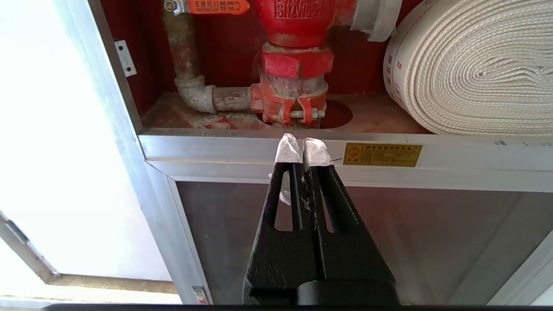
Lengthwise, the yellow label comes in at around 93 mm.
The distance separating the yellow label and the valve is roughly 153 mm.
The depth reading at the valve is 331 mm.
